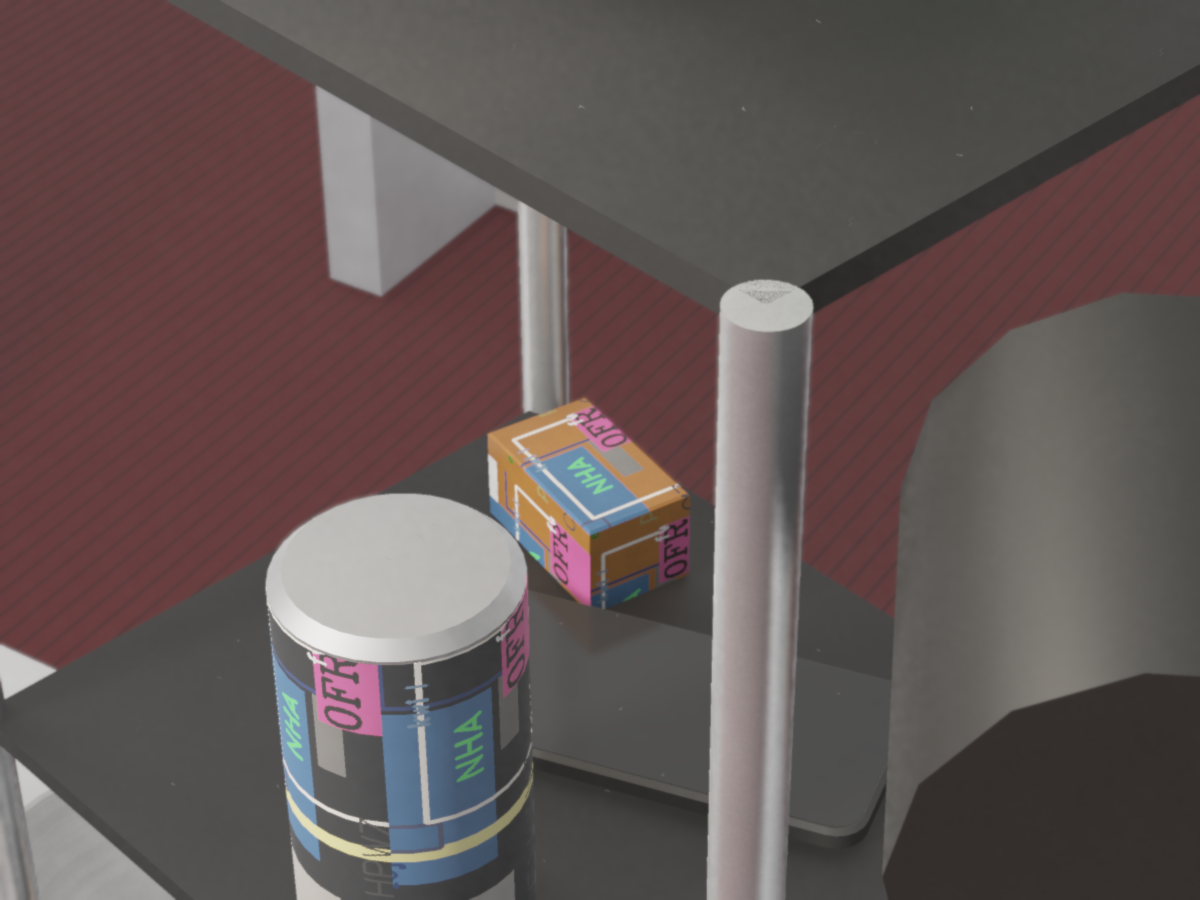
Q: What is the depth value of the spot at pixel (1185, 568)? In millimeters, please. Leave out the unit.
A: 423
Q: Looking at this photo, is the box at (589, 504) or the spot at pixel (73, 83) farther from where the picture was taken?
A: spot at pixel (73, 83)
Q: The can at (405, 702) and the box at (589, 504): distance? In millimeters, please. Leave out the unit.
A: 190
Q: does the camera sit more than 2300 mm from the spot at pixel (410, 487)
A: No.
